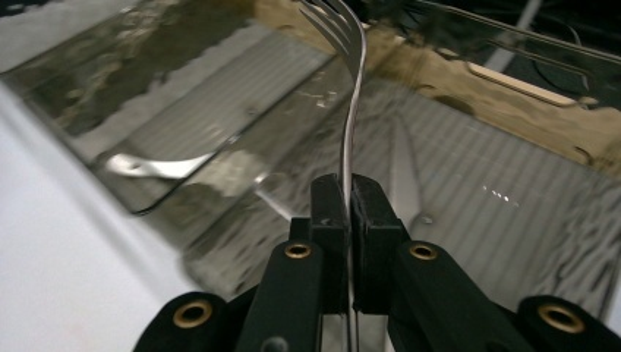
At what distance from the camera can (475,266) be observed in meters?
0.21

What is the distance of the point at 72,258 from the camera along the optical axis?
0.23 metres

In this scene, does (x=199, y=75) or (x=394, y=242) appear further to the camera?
(x=199, y=75)

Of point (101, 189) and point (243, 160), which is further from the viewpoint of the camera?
point (101, 189)

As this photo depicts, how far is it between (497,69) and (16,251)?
15.66 inches

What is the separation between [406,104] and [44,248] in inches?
12.47

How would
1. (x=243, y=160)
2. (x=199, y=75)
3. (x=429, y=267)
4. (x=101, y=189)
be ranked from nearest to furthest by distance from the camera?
(x=429, y=267) < (x=243, y=160) < (x=101, y=189) < (x=199, y=75)

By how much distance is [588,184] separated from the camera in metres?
0.23

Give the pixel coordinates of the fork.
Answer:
(355,90)

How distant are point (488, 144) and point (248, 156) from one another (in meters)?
0.20

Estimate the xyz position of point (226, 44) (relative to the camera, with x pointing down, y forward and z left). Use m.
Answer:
(-0.149, 0.361, 0.095)

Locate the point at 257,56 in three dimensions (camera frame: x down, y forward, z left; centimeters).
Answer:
(-13.0, 34.6, 5.8)

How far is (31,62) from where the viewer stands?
9.62 inches

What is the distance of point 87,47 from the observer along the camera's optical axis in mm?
270

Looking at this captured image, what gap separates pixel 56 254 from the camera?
0.23 m

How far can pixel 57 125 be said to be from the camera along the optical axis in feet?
0.94

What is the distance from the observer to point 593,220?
0.600 feet

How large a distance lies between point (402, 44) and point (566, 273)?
0.21m
